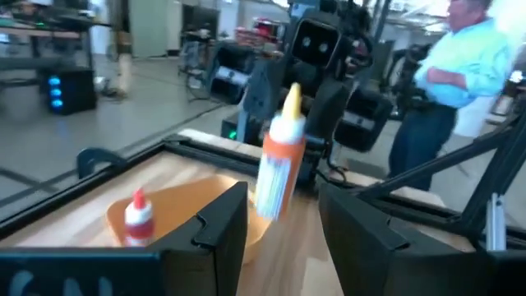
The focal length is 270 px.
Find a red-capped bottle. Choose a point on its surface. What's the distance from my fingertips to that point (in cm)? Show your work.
Where the fingertips would meet: at (289, 196), depth ≈ 11.0 cm
Red-capped bottle: at (140, 210), depth ≈ 32.1 cm
Ahead = object depth - fingertip depth = 32.1 - 11.0 = 21.1 cm
Right of the fingertips ≈ -16.1 cm
Down from the fingertips ≈ 5.4 cm
Distance = sqrt(ahead^2 + right^2 + down^2) = sqrt(21.1^2 + (-16.1)^2 + 5.4^2) = 27.1 cm
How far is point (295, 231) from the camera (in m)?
0.50
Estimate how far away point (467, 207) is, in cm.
58.1
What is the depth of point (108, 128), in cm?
302.5
